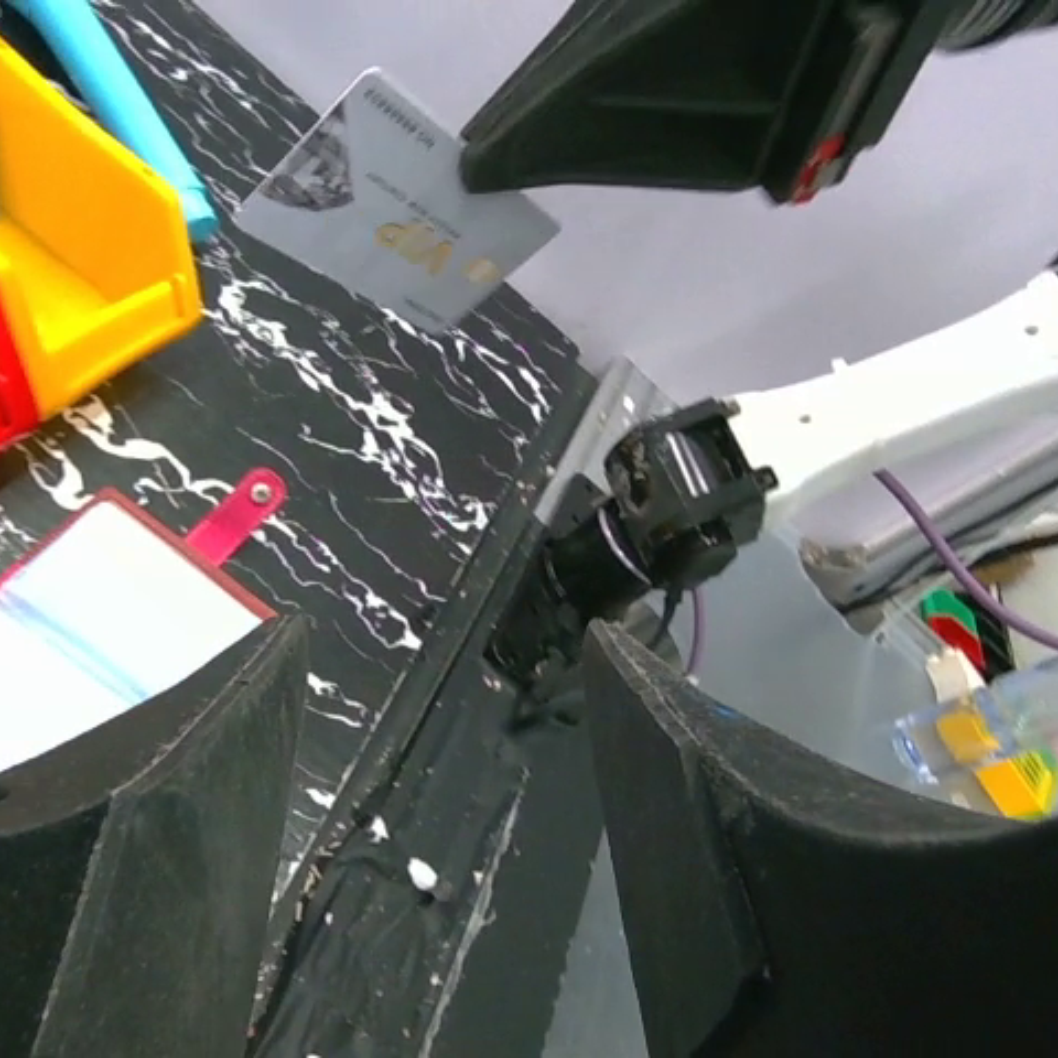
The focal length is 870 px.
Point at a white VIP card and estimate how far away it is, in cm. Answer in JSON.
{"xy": [369, 203], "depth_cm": 22.8}
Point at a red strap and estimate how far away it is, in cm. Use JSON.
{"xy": [261, 494], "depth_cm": 42.3}
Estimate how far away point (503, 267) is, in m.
0.260
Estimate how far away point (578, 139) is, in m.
0.223
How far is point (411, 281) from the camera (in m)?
0.256
